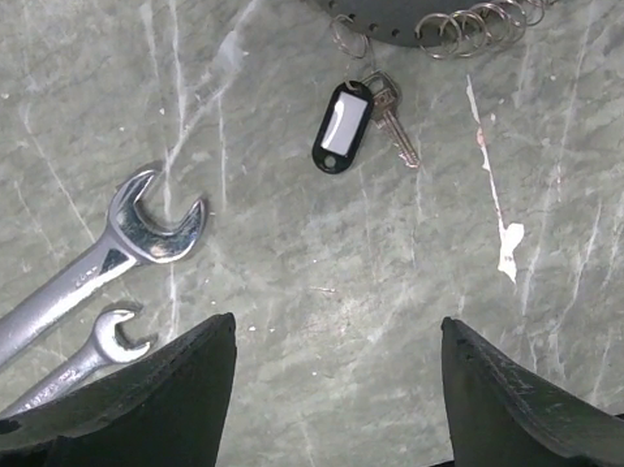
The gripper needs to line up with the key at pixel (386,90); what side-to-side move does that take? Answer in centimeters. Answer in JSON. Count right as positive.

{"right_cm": 1.8}

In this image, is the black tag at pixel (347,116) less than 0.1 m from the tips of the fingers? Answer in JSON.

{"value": false}

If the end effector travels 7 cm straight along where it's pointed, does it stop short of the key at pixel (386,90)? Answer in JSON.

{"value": true}

